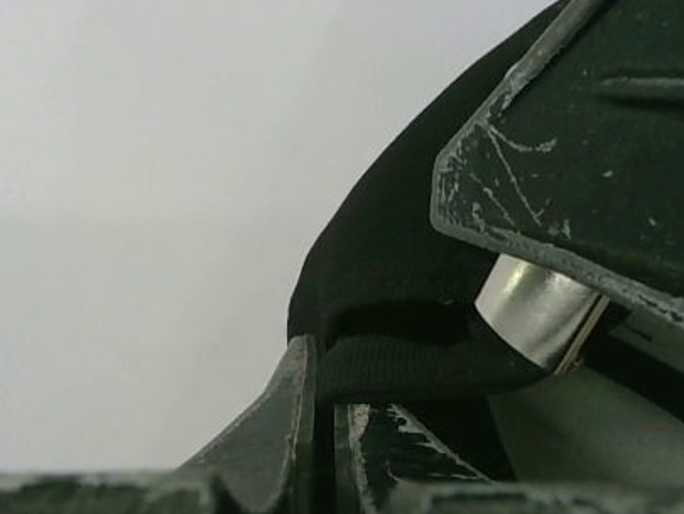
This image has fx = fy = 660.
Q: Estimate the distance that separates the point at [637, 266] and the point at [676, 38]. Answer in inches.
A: My estimate is 1.0 inches.
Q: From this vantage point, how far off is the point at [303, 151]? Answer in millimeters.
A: Maybe 472 millimeters.
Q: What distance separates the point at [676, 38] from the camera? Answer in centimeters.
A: The camera is 6.7 centimeters from the point at [676, 38].
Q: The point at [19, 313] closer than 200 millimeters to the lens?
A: no
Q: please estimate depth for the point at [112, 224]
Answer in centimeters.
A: Depth: 45.8 centimeters.
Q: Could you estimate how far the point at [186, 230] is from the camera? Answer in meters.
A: About 0.469 meters from the camera.
